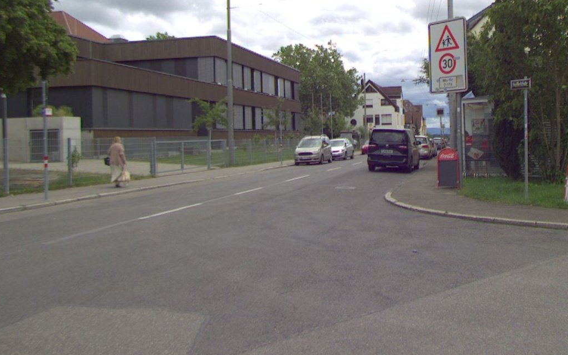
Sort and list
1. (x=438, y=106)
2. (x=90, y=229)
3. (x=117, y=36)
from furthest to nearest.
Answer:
(x=117, y=36), (x=438, y=106), (x=90, y=229)

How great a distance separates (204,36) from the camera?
48.1m

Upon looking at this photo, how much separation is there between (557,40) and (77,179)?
50.5ft

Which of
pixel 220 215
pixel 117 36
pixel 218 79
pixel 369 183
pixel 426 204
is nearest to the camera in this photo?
pixel 220 215

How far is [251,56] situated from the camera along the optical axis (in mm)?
56399

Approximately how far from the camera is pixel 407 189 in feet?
47.6

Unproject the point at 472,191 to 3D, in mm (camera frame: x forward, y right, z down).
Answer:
(13213, 4650, 328)

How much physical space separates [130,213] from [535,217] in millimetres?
7795

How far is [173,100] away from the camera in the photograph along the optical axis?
41715 mm

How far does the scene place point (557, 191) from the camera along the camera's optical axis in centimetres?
1190

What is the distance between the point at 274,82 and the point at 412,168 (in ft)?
142

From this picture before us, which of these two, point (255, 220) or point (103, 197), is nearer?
point (255, 220)

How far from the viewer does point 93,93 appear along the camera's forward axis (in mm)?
32760

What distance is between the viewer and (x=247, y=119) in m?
55.9

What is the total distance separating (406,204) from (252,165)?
17671 mm

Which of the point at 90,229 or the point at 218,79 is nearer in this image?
the point at 90,229

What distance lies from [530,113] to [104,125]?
2637cm

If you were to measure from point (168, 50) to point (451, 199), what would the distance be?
134 feet

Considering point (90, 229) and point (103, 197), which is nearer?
point (90, 229)

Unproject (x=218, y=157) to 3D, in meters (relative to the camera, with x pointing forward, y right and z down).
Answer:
(34.48, -3.93, -1.20)

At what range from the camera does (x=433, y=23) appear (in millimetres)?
15202

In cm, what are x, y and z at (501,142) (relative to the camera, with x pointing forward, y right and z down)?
(1548, 639, -98)

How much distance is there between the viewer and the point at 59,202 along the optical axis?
14.6 m
